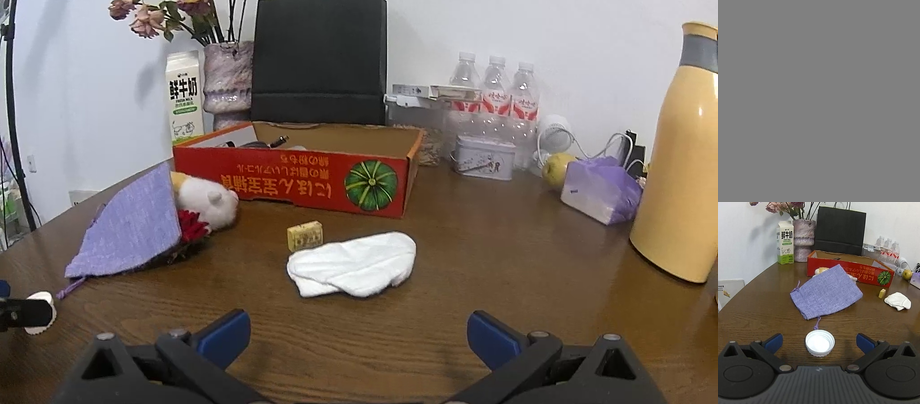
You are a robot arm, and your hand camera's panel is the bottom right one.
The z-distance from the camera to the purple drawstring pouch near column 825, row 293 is 25.2 centimeters.
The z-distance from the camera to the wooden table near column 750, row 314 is 21.5 centimeters.
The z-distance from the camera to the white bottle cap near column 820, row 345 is 14.7 centimeters.
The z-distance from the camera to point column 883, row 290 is 31.2 centimeters.
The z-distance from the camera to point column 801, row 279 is 38.4 centimeters.
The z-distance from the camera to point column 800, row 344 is 16.7 centimeters.
